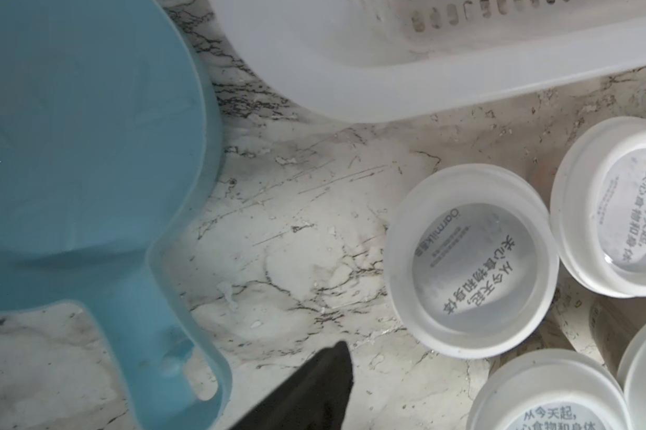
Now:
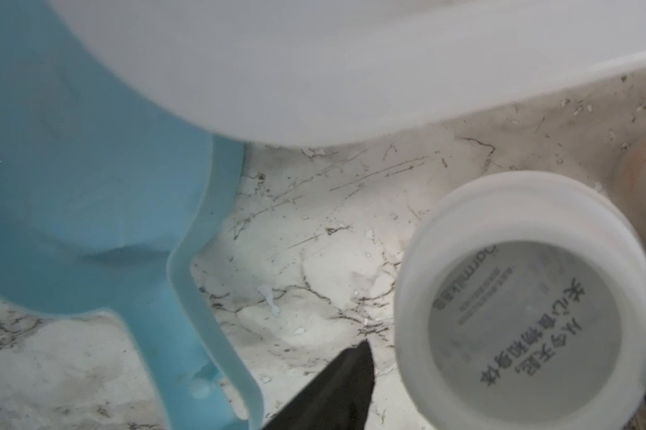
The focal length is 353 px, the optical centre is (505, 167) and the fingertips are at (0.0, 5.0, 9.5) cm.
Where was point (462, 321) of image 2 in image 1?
[434, 264]
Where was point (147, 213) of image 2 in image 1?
[109, 215]
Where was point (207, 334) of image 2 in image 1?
[181, 315]
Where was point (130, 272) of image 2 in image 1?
[87, 269]
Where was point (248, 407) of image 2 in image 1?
[221, 384]
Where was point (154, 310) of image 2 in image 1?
[116, 302]
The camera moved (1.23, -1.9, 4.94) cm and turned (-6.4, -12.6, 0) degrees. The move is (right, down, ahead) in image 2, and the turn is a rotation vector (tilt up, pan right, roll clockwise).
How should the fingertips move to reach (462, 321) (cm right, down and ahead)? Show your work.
Same point in image 1: (434, 264)
Lens distortion: small
Corrected for the turn = (434, 264) rotated by (6.4, 12.6, 0) degrees = (513, 221)
Parallax in y = 221 - 321 = -100 px
Pixels from centre = 221 - 167 = 54 px
Depth = (focal length · move down - pixels from centre · move ahead) / parallax = (353 · (-1.9) - 54 · 4.94) / (-100) = (-670.7 - 266.76) / (-100) = -937.46 / (-100) = 9.4 cm
Right of the camera ≈ -1.1 cm
Down from the camera ≈ 3.8 cm
Offset = (right, down, depth) - fingertips = (-1.1, 3.8, 9.4) - (0.0, 5.0, 9.5) = (-1.1, -1.2, -0.1) cm
Between the fingers? maybe
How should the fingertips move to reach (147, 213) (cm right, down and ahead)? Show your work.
Same point in image 1: (109, 215)
Lens distortion: small
Corrected for the turn = (109, 215) rotated by (6.4, 12.6, 0) degrees = (254, 170)
Parallax in x = 254 - 147 = 107 px
Pixels from centre = 254 - 505 = -251 px
Depth = (focal length · move right - pixels from centre · move ahead) / parallax = (353 · 1.23 - (-251) · 4.94) / 107 = (434.19 - (-1239.94)) / 107 = 1674.13 / 107 = 15.6 cm
Right of the camera ≈ -15.9 cm
Down from the camera ≈ 1.9 cm
Offset = (right, down, depth) - fingertips = (-15.9, 1.9, 15.6) - (0.0, 5.0, 9.5) = (-15.9, -3.1, 6.1) cm
Between the fingers? no
